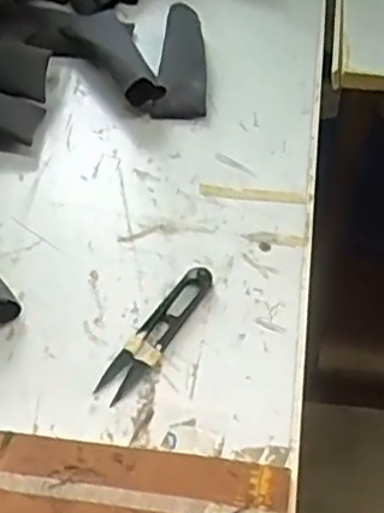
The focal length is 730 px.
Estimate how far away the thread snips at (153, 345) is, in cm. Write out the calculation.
Edges: (202, 267), (94, 394)
True span ≈ 10.2 cm
Apparent span = √((202 - 94)² + (394 - 267)²) = 167 px
Depth = focal length × true span / apparent span = 730 × 10.2 / 167 = 44.6 cm
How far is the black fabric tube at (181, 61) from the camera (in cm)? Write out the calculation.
Edges: (180, 3), (177, 118)
True span ≈ 9.1 cm
Apparent span = √((180 - 177)² + (118 - 3)²) = 115 px
Depth = focal length × true span / apparent span = 730 × 9.1 / 115 = 57.8 cm
